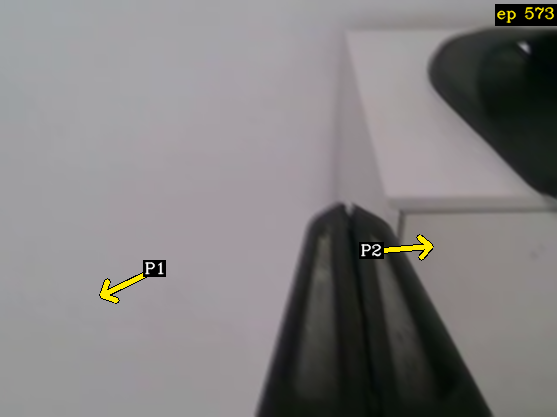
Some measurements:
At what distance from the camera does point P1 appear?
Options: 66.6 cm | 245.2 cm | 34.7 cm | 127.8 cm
66.6 cm

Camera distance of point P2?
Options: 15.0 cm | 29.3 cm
29.3 cm

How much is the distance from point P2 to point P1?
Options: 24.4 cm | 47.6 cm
47.6 cm

